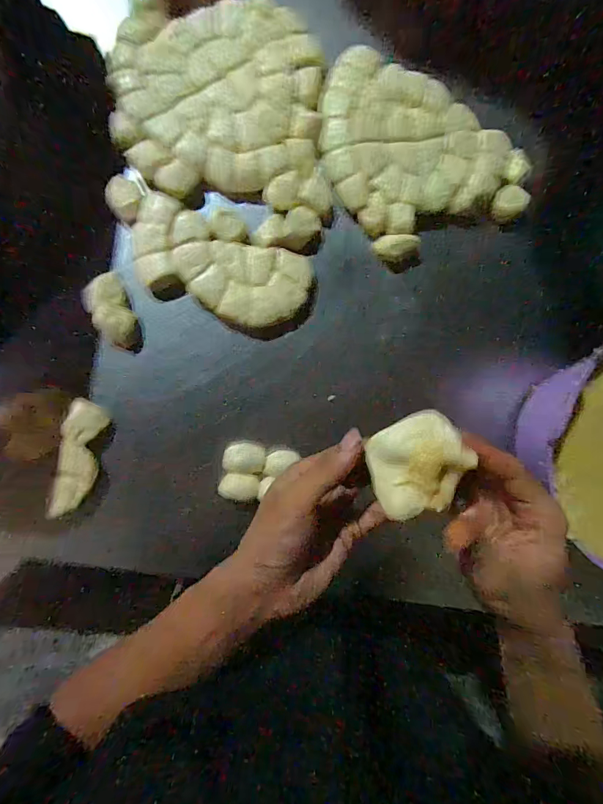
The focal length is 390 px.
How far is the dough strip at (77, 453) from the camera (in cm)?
44.2
